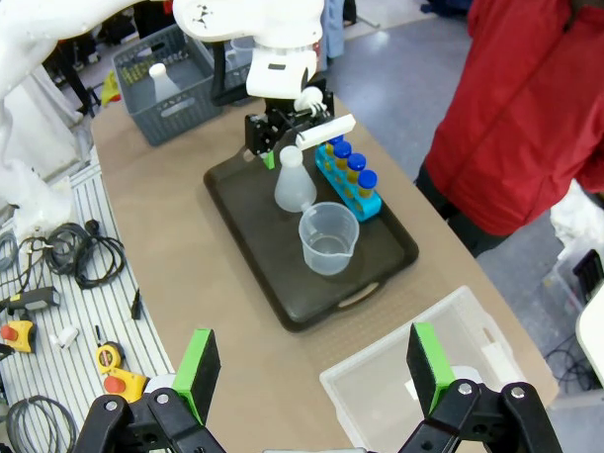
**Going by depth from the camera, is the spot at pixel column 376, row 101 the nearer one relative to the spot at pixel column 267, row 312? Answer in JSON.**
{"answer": false}

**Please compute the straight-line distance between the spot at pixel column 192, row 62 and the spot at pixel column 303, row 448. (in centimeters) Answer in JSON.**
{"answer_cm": 99.5}

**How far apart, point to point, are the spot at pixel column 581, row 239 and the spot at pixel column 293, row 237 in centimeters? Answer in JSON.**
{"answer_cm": 157.9}

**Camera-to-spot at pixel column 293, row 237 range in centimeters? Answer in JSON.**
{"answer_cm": 68.6}

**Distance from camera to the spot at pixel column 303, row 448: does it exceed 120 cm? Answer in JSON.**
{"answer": false}

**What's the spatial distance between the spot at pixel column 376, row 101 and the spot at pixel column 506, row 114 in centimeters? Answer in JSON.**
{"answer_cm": 161.5}

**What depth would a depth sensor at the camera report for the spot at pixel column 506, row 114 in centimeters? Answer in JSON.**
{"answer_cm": 54.9}

